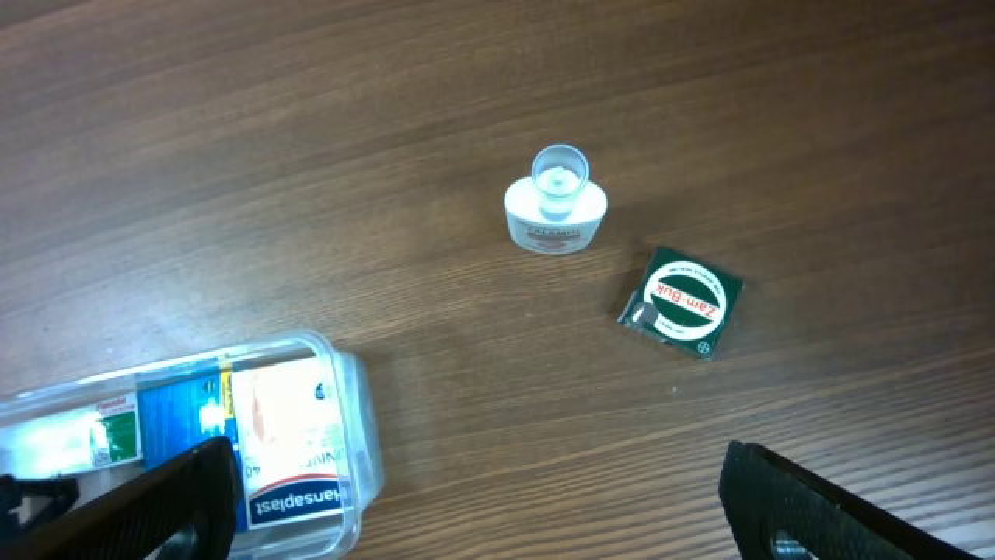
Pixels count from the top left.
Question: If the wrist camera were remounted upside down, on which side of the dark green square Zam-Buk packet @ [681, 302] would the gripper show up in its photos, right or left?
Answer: right

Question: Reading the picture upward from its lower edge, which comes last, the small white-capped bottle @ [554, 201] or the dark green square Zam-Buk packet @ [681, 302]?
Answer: the small white-capped bottle

